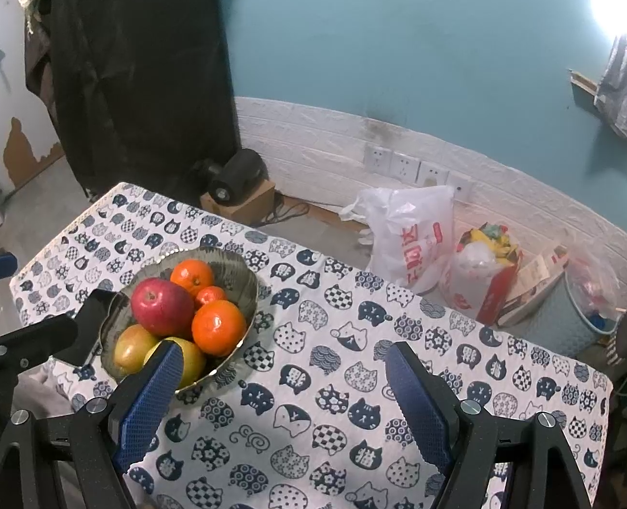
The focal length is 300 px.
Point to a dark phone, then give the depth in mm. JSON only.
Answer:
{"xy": [88, 322], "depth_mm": 370}

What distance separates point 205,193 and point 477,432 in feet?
3.549

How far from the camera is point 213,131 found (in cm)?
92.7

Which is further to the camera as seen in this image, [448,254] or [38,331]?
[448,254]

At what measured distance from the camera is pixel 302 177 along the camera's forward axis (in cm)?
104.2

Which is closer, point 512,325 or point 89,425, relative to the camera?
point 89,425

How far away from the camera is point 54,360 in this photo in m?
0.305

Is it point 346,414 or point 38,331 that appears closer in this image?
point 38,331

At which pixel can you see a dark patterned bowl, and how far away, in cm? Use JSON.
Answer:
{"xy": [249, 275], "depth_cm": 38.7}

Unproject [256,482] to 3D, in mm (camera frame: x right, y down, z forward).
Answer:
(-55, 244, 246)

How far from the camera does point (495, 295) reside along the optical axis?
655 mm

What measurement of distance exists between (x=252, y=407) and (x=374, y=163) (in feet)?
2.505

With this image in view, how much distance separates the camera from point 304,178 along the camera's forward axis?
1040 millimetres

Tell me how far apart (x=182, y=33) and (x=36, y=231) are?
1.505 meters

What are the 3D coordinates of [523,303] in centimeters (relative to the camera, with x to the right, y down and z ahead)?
(61.0, 13.2, 69.6)

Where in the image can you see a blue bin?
[568,314]

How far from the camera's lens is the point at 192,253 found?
43.7cm

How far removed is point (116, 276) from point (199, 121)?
0.617 m

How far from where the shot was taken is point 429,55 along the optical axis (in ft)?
1.875

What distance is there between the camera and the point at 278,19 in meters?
0.670

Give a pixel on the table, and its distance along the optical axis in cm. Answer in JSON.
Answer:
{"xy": [363, 394], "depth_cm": 33.2}
